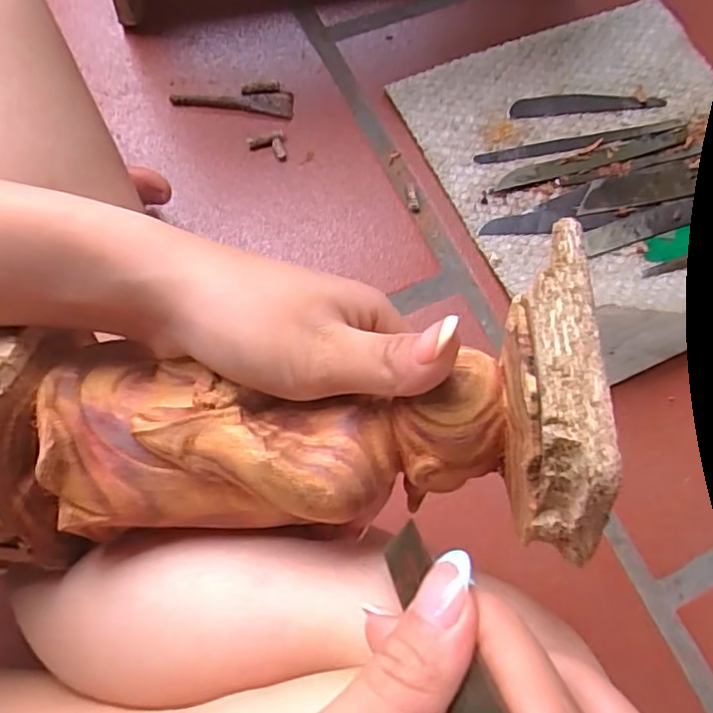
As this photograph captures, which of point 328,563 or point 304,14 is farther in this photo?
point 304,14

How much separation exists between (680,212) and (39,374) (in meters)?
0.478

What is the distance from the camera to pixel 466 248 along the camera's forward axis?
457 millimetres

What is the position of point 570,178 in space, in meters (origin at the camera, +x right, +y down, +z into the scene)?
(0.176, -0.146, 0.482)

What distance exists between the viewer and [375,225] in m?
0.459

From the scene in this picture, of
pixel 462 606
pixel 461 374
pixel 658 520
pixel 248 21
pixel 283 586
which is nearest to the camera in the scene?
pixel 462 606

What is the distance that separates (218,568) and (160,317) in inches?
3.55

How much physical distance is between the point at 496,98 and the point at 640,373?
268mm

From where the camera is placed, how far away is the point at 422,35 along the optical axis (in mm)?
553

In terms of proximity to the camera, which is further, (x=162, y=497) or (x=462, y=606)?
(x=162, y=497)

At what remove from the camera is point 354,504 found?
0.188 m

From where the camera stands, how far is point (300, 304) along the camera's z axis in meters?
0.191

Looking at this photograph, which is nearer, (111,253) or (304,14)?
(111,253)

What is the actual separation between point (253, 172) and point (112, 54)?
173mm

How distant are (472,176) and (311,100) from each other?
6.05 inches

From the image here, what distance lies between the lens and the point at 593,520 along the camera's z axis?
0.162 m

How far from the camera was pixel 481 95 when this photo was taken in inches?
20.11

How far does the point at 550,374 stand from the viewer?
6.45 inches

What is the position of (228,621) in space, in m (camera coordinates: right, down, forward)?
(-0.043, 0.089, 0.197)

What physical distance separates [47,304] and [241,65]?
396mm

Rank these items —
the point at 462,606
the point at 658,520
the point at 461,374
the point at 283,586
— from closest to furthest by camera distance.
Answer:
the point at 462,606 < the point at 461,374 < the point at 283,586 < the point at 658,520

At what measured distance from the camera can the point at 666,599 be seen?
37.2 cm

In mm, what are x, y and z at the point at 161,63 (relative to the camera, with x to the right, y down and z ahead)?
(-166, -250, 498)
